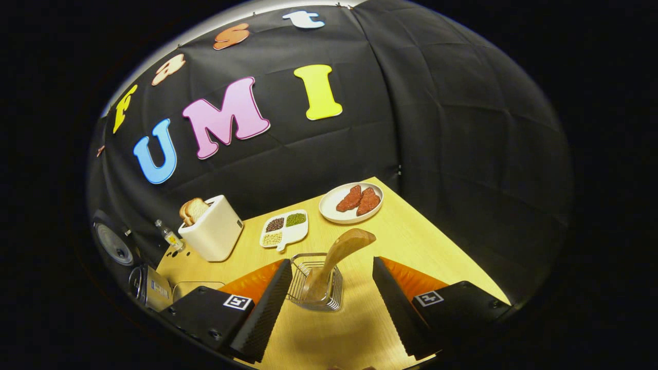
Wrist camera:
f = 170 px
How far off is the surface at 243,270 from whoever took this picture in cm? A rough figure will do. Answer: ~35 centimetres
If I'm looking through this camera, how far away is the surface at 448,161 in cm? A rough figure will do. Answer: ~59 centimetres
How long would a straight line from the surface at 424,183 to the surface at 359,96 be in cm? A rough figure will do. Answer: ~60 centimetres
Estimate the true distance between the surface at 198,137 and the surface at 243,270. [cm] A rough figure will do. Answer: ~60 centimetres
